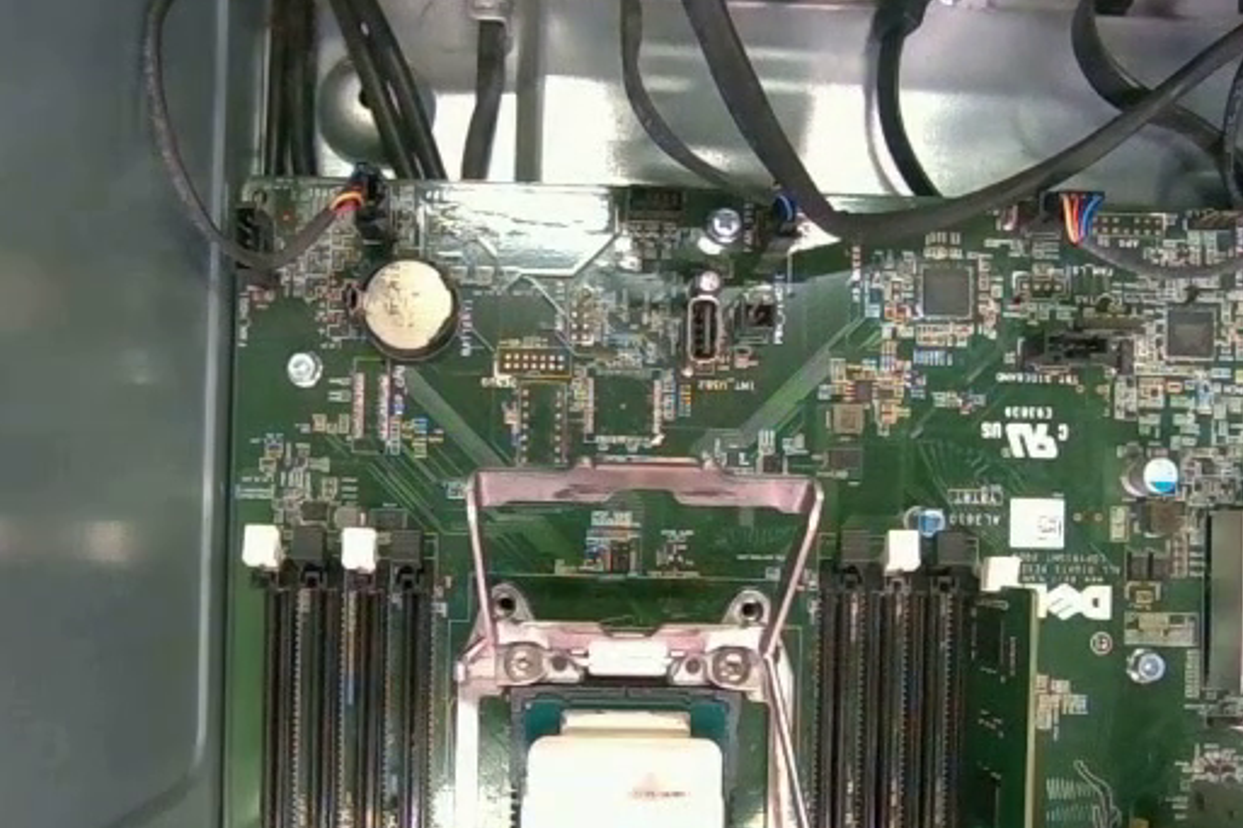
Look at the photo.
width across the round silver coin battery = 2.1 centimetres
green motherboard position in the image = x=638, y=376
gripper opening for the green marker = No green marker visible
